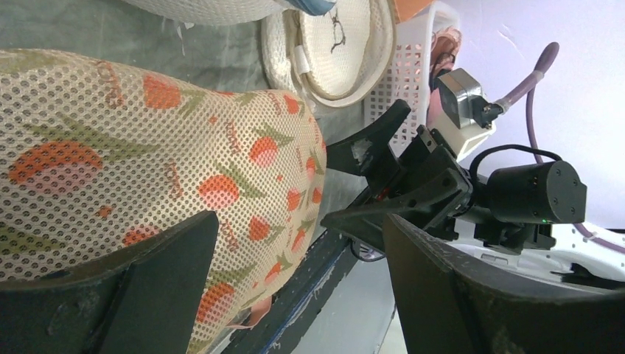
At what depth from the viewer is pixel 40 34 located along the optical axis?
0.463 feet

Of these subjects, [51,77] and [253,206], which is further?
[253,206]

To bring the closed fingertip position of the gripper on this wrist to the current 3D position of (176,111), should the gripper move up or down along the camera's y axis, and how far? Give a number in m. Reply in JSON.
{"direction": "up", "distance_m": 0.052}

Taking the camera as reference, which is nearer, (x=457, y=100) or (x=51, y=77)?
(x=51, y=77)

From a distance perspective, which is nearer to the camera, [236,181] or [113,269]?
[113,269]

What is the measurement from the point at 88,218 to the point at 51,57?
0.06 metres

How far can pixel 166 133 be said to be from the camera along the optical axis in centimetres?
15.9

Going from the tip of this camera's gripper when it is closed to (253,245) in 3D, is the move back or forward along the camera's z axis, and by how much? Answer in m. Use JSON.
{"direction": "forward", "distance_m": 0.070}

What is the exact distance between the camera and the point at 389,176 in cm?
34.8

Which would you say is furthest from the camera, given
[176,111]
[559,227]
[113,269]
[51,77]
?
[559,227]

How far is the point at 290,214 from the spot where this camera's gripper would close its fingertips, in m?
0.11

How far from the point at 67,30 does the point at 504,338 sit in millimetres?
204

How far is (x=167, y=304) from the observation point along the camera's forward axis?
9.9 centimetres

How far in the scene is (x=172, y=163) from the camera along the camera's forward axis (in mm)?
165

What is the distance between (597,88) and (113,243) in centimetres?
82.0

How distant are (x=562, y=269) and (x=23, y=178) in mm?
621

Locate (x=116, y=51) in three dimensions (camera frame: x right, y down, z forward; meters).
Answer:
(-0.105, -0.069, 0.170)

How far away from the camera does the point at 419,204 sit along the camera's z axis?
0.870 feet

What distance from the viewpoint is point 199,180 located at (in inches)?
7.07

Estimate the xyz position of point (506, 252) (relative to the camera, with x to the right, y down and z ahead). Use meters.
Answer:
(0.227, 0.085, 0.366)

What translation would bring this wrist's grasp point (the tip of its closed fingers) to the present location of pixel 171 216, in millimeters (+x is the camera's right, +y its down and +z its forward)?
(-67, 2, 17)

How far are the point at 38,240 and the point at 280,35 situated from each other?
217 millimetres

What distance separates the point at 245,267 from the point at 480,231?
0.28 m

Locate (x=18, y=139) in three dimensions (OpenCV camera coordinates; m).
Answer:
(-0.101, -0.014, 0.108)

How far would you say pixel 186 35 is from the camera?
0.681ft

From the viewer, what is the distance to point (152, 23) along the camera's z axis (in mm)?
186

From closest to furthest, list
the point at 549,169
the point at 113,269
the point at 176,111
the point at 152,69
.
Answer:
1. the point at 113,269
2. the point at 176,111
3. the point at 152,69
4. the point at 549,169
